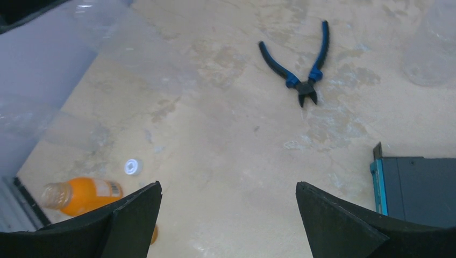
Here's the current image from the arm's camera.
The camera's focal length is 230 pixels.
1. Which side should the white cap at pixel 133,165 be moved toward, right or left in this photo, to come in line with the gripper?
right
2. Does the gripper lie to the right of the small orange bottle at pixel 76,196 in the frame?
yes
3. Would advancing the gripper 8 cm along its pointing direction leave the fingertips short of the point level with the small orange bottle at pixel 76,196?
yes
